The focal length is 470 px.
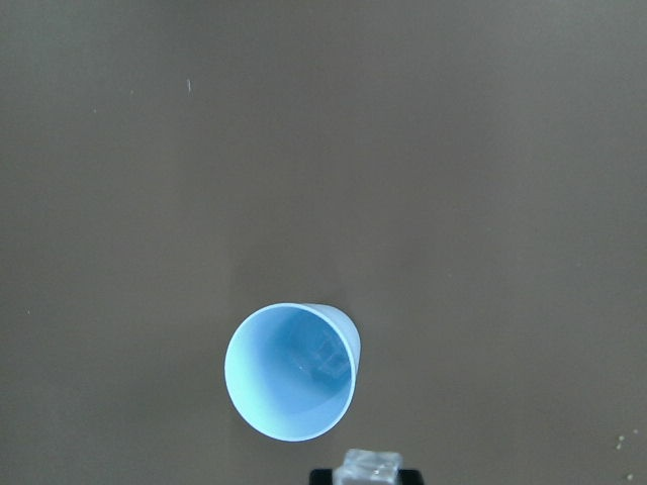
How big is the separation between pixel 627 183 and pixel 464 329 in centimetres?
13.9

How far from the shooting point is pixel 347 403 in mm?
247

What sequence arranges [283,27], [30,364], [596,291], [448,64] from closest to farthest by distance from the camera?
[596,291], [448,64], [283,27], [30,364]

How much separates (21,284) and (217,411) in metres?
0.208

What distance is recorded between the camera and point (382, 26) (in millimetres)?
335

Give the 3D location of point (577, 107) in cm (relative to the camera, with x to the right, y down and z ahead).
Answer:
(16.5, -8.7, 30.4)

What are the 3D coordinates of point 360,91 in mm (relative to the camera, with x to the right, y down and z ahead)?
(26, -108, 337)

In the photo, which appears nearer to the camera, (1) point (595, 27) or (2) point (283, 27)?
(1) point (595, 27)

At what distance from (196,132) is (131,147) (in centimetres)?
5.8

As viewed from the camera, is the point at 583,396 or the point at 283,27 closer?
the point at 583,396

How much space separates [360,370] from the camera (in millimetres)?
333

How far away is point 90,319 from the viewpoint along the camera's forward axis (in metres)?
0.386

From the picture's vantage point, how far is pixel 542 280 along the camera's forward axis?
1.005 ft

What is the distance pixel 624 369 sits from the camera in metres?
0.294

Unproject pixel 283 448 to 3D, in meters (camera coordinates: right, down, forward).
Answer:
(-0.031, 0.153, 0.345)

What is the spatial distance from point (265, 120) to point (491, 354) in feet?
0.763

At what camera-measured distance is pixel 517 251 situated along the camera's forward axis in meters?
0.310

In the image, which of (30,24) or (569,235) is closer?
(569,235)

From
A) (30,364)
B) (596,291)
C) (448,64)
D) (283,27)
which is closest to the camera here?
(596,291)

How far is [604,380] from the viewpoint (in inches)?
11.68

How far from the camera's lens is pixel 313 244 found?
343mm

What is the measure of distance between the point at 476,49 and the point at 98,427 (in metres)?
0.411

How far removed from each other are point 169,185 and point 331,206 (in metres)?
0.133
